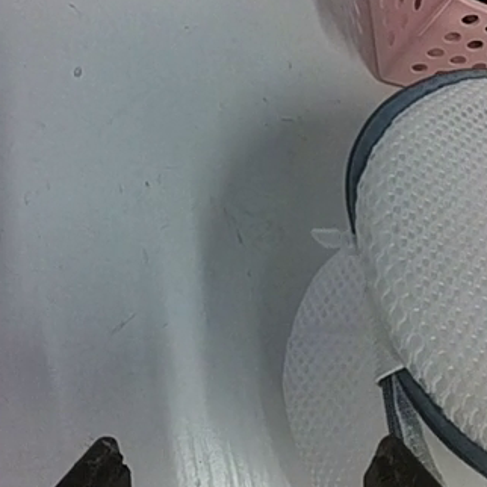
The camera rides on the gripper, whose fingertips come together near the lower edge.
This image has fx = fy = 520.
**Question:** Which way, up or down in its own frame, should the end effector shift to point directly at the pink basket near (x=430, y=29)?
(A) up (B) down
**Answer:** (A) up

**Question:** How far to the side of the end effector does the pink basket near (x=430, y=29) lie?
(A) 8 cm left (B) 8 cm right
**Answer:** (B) 8 cm right

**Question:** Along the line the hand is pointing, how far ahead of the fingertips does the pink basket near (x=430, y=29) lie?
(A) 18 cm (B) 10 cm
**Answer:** (A) 18 cm

